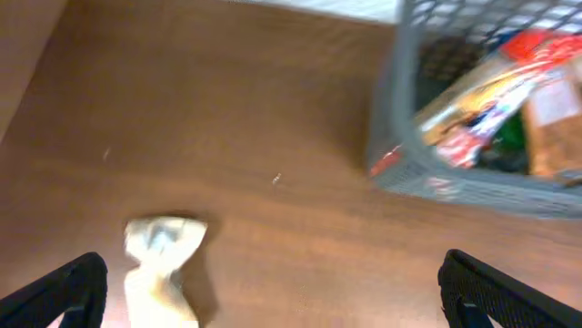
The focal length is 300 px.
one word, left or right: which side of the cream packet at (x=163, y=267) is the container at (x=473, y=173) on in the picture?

right

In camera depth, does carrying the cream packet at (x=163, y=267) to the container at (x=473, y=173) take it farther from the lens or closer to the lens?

closer

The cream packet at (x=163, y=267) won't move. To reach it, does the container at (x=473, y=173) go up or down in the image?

down

